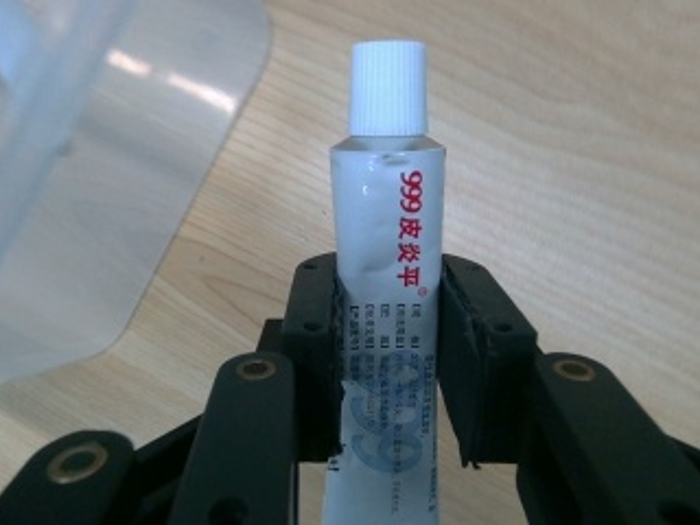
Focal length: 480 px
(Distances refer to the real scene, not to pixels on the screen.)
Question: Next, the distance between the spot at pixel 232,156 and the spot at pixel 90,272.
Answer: 7.8 cm

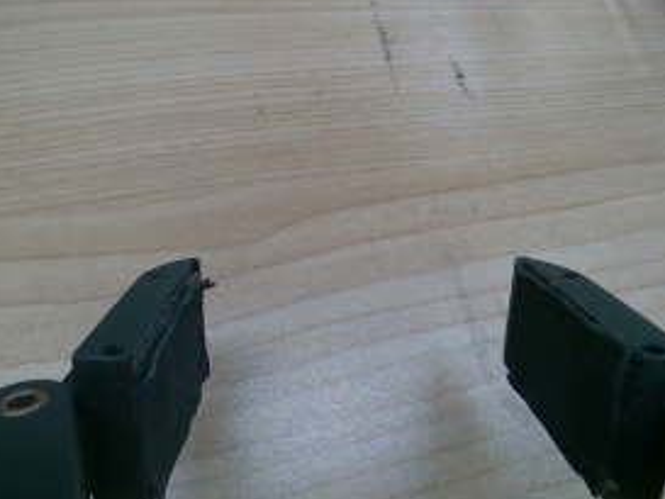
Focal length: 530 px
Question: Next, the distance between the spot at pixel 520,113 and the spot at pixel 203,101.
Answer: 10.6 cm

